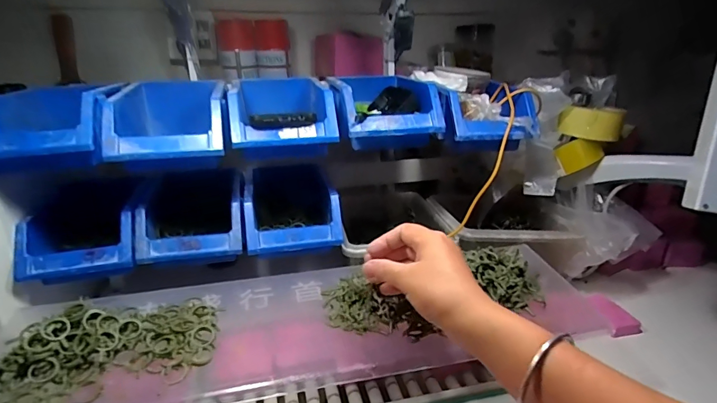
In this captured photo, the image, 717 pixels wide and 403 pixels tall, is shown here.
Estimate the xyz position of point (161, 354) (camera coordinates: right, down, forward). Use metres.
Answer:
(-0.180, 0.139, 0.374)

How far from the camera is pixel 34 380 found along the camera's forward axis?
342 millimetres

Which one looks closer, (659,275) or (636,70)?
(659,275)

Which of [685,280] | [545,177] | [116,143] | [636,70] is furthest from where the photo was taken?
[636,70]

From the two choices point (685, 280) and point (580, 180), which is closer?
point (580, 180)

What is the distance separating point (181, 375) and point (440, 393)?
0.274 m

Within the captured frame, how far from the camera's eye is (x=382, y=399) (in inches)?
18.19

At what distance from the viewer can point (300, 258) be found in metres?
0.733

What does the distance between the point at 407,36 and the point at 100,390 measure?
54.0 centimetres

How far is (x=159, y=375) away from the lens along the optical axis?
356 millimetres

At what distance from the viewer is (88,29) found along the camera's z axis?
728mm

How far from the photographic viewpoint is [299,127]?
0.475 meters

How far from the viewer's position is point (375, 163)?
26.87 inches

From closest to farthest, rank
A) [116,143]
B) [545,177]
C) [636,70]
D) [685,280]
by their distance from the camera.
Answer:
1. [116,143]
2. [545,177]
3. [685,280]
4. [636,70]

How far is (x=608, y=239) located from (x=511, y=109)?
239 mm

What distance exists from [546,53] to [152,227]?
87.2 centimetres

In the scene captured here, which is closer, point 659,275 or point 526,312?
point 526,312

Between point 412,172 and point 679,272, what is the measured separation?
1.623ft

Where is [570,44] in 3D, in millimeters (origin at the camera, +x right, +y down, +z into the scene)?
(479, -354, 925)

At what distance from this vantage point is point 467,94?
55.3 cm

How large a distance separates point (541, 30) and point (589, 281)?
548 mm

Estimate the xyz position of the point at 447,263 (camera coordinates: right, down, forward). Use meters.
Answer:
(0.072, 0.050, 0.332)

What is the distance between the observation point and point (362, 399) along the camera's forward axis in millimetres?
462
